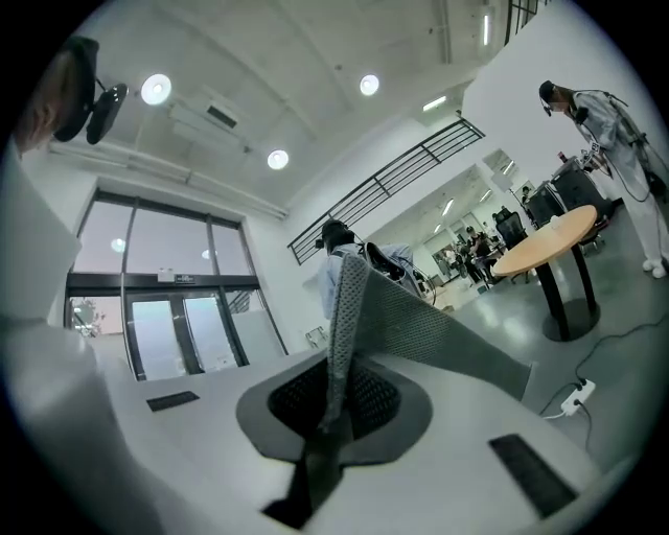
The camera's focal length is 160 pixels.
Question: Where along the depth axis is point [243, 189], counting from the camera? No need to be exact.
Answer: 3.7m.

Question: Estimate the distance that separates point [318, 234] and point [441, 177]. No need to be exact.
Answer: 3.4m.

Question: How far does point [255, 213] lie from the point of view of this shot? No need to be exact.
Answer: 4.0m.

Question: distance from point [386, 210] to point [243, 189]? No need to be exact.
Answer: 3.8m.

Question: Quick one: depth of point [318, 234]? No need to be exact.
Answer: 4.2m.

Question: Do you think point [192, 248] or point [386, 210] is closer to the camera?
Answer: Point [192, 248].

